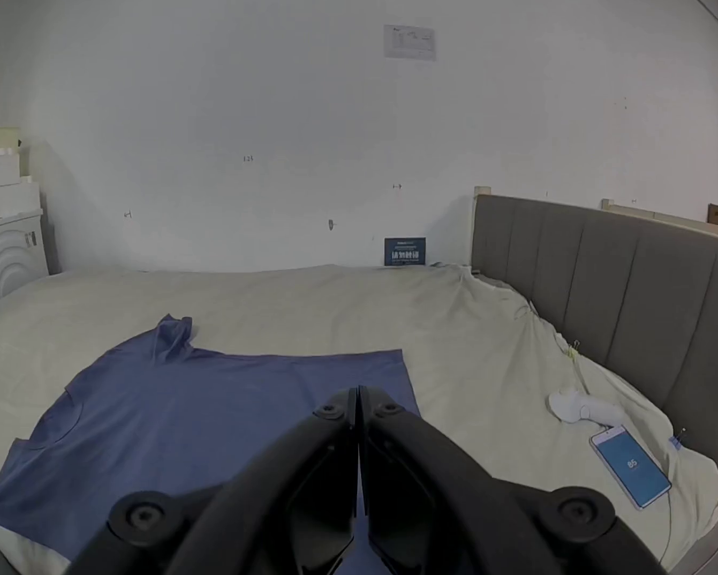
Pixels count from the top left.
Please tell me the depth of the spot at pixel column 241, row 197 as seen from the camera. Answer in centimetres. I'd estimate 115.7 centimetres.
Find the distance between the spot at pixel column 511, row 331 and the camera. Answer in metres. 0.637 metres or so.
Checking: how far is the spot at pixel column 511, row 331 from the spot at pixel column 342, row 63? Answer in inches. I'd say 44.9 inches.
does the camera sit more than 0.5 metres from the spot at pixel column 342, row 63 yes
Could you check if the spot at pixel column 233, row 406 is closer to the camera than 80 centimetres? yes
